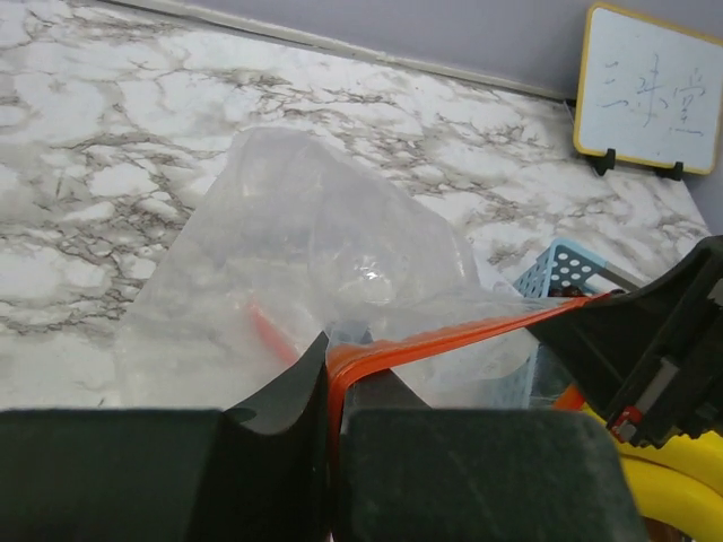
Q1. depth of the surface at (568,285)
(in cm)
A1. 48.9

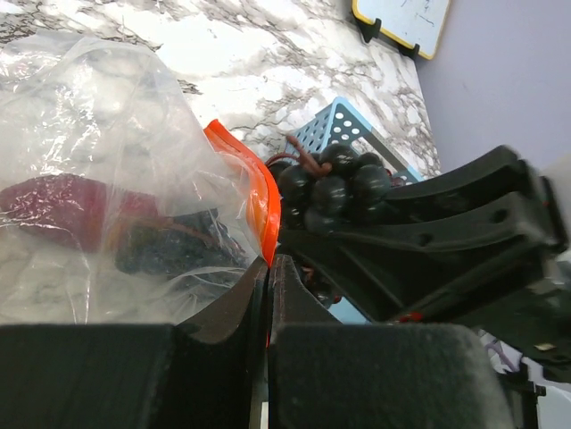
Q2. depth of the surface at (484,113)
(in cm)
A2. 70.9

